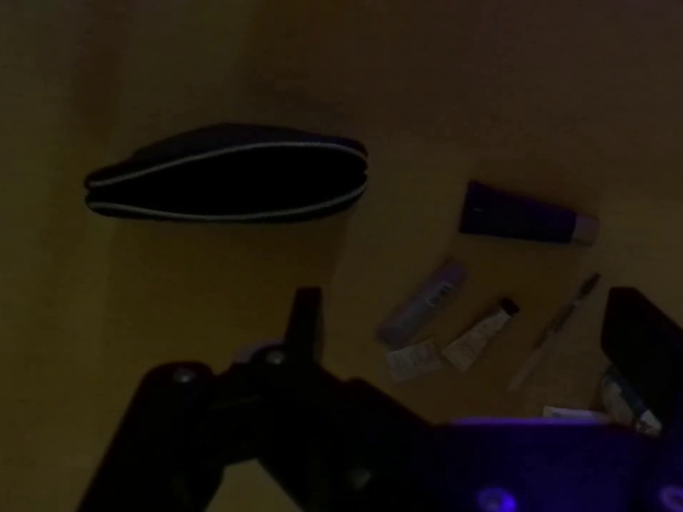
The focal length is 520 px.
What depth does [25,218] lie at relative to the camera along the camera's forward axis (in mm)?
456

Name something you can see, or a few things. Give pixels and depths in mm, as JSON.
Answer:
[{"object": "thin brush-like stick", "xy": [551, 329], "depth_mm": 491}, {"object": "small packet", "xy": [412, 360], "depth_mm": 494}, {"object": "large dark tube", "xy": [518, 214], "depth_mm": 452}, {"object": "purple tube", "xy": [422, 304], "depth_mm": 478}, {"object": "small pale tube", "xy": [475, 338], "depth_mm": 486}, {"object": "dark pouch-like bag", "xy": [228, 181], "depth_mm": 329}]

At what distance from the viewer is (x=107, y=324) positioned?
48.6cm

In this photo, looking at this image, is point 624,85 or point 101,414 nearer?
point 624,85

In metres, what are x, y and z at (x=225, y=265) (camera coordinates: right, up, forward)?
(-0.103, -0.009, 0.471)

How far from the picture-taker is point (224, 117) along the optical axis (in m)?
0.434

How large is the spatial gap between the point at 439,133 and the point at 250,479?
0.390 m

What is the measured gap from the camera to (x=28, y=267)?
469mm

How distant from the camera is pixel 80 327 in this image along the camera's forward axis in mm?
486

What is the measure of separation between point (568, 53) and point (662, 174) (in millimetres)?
141

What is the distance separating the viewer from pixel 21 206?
17.85 inches

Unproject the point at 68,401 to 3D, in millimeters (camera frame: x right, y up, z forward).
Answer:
(-257, -138, 509)

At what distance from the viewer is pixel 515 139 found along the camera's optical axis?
0.441 meters

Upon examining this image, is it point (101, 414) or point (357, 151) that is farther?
point (101, 414)

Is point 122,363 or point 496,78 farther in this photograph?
point 122,363

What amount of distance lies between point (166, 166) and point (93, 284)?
205 millimetres

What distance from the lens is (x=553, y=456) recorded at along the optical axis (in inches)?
3.40
